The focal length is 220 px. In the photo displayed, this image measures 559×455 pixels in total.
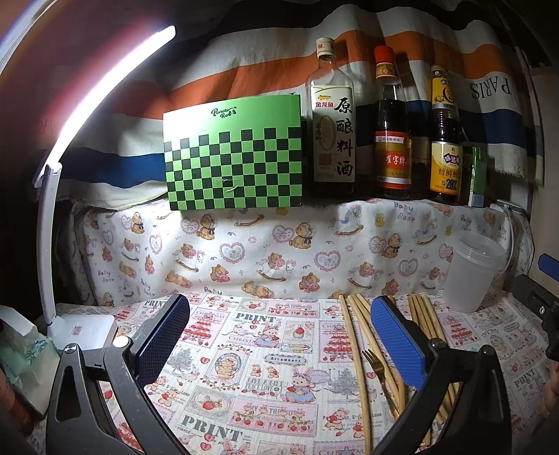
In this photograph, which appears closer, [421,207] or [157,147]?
[421,207]

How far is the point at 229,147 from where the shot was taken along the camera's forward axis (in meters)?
0.227

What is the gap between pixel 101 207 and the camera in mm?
282

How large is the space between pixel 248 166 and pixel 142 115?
0.220m

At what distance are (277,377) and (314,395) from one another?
0.041m

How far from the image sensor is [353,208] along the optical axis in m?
0.263

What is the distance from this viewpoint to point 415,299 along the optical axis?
0.886 ft

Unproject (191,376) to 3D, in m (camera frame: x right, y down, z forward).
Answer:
(-0.088, 0.145, 0.170)

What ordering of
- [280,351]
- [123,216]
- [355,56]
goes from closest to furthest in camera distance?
[280,351], [355,56], [123,216]

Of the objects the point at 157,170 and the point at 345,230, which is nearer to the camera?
the point at 345,230

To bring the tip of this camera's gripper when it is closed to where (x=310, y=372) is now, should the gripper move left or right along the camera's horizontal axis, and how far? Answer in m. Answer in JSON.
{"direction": "right", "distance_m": 0.032}

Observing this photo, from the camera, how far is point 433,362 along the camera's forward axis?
51mm

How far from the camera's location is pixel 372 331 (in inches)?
8.97

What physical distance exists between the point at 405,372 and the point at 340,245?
8.88 inches

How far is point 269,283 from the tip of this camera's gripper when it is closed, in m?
0.182

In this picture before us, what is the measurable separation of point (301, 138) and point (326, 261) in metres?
0.166

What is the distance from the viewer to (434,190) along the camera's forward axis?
0.908 ft

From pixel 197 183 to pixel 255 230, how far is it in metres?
0.096

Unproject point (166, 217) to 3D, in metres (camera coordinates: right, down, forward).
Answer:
(-0.164, -0.023, 0.285)

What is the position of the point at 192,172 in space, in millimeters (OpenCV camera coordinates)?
(-104, -74, 240)

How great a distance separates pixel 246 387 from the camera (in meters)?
0.164

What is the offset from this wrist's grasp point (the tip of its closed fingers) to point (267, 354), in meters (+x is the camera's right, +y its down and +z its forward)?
(-0.012, 0.097, 0.077)

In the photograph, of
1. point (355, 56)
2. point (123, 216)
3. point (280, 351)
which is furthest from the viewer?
point (123, 216)

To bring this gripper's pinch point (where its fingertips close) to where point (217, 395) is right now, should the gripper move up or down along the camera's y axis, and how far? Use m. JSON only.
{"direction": "down", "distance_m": 0.115}

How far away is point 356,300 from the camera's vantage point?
0.948 feet

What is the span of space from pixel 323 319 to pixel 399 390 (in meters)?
0.140

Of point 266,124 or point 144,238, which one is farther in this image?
point 144,238
